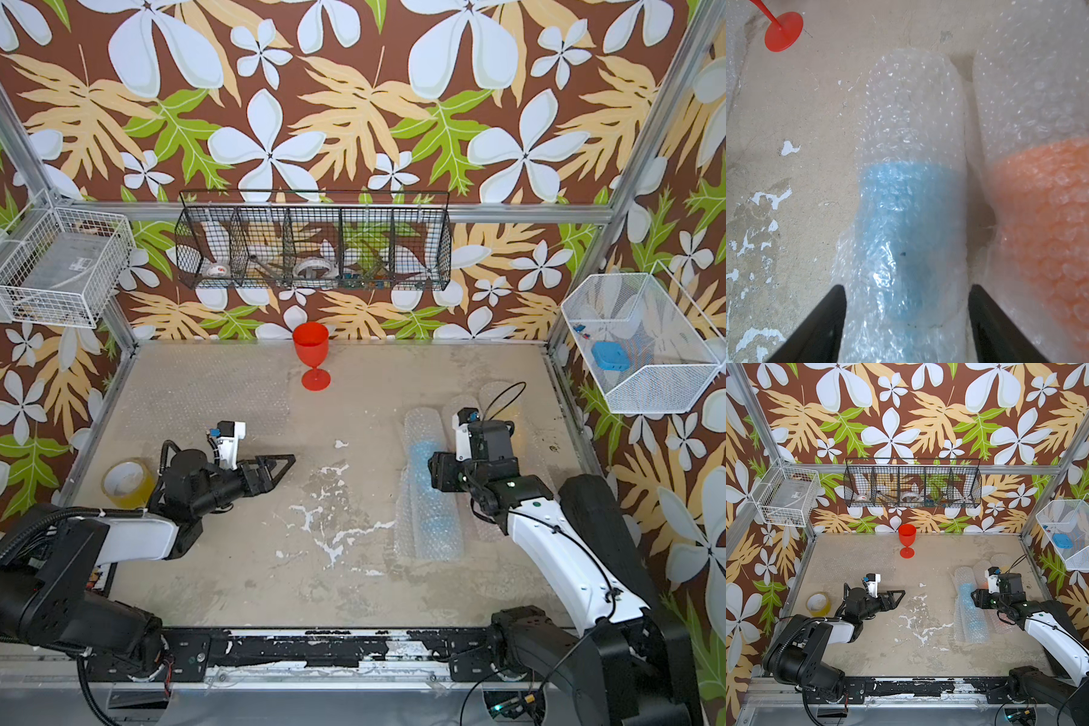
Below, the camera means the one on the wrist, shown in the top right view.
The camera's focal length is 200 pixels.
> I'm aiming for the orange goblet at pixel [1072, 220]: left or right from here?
Right!
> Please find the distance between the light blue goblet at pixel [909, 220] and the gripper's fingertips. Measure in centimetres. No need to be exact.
My estimate: 4 cm.
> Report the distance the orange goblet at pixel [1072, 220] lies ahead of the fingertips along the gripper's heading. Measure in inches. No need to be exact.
1 in forward.
